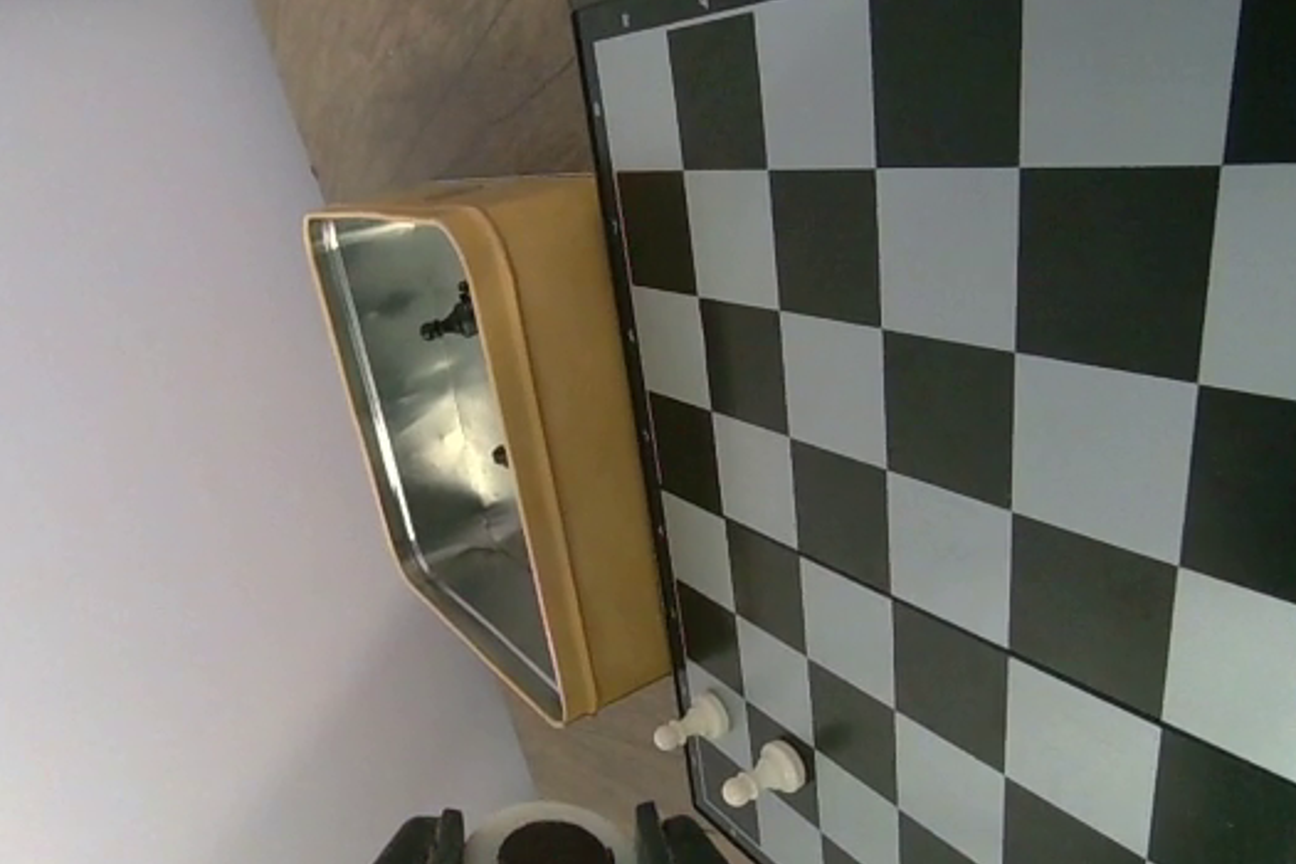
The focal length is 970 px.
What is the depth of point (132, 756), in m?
0.598
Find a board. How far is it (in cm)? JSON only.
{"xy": [968, 203], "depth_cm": 16.8}
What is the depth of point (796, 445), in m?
0.235
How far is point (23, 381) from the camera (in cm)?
58.1
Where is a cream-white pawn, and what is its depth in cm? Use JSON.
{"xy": [781, 771], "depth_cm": 28.5}
